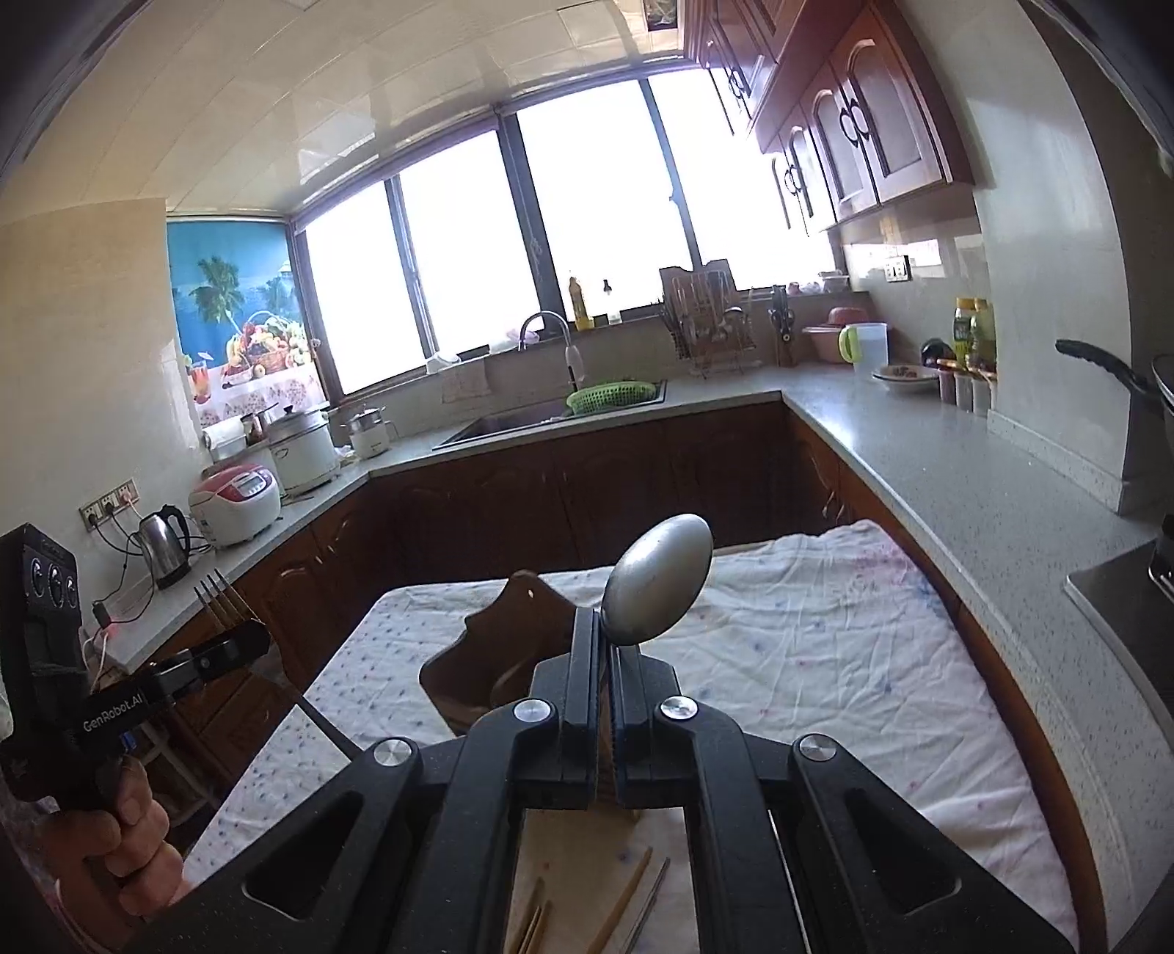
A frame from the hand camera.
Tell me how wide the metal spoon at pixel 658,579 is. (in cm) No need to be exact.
The metal spoon at pixel 658,579 measures 2cm across.
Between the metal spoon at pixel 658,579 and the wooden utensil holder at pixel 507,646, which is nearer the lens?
Looking at the wooden utensil holder at pixel 507,646 and the metal spoon at pixel 658,579, what sits nearer the lens is the metal spoon.
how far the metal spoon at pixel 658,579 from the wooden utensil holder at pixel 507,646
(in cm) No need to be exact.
The actual distance between the metal spoon at pixel 658,579 and the wooden utensil holder at pixel 507,646 is close to 25cm.
